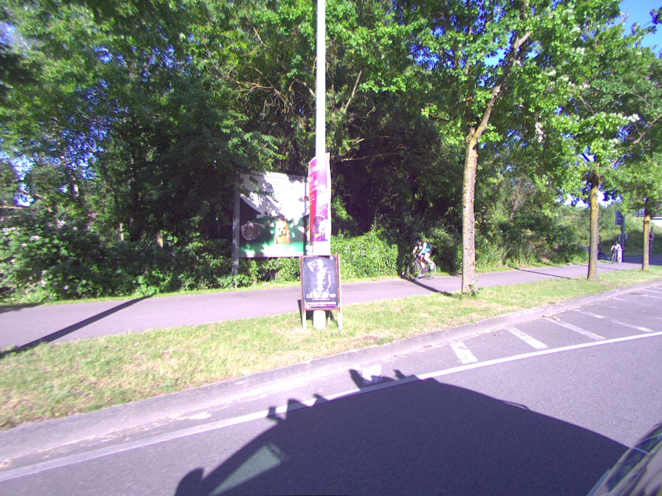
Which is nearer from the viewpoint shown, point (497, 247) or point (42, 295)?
point (42, 295)

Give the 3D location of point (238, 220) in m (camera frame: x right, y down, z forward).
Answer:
(-3.01, -0.85, 13.19)

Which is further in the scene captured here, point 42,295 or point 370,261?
point 370,261

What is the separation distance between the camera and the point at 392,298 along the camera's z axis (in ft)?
33.1

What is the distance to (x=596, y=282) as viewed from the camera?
49.9ft

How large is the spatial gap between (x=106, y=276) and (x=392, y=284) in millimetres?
8281

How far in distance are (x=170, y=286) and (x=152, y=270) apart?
774 millimetres

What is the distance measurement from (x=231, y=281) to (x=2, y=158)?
8421 millimetres

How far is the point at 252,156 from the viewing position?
12.1m

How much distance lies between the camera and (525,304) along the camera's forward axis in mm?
9687

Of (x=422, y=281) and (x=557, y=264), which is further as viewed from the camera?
(x=557, y=264)

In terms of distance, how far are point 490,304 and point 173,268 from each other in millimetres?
8677

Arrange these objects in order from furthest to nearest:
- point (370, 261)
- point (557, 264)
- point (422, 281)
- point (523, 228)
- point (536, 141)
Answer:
point (523, 228) → point (557, 264) → point (370, 261) → point (422, 281) → point (536, 141)

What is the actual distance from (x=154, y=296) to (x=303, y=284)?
4.32 m

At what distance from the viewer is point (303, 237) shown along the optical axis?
15.1 metres

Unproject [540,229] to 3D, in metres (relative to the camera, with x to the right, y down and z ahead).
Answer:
(16.28, -1.44, 32.79)

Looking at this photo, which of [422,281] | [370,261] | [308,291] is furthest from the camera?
[370,261]

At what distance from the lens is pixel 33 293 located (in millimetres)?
9416

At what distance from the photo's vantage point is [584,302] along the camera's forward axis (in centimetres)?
1125

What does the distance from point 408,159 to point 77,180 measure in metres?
14.8

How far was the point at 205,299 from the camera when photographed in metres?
9.10

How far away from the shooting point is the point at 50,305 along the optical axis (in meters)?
7.76

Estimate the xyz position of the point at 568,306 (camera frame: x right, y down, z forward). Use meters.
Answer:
(5.91, 1.41, 10.50)
